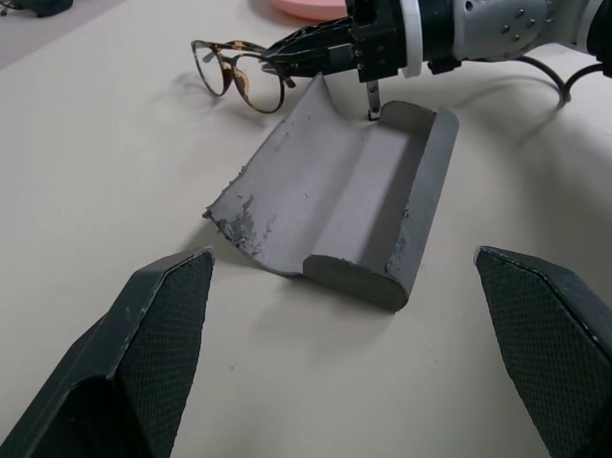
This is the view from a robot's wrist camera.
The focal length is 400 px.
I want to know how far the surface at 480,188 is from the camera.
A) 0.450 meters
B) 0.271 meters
B
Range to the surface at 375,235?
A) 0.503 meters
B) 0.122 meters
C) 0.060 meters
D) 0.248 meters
D
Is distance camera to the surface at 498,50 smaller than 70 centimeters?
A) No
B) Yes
B
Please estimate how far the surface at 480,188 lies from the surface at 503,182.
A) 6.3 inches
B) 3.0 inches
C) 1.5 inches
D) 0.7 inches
D
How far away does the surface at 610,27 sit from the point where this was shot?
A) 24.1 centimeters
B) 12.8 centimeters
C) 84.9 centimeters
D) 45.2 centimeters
A
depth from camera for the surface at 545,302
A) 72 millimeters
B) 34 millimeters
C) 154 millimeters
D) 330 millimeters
A
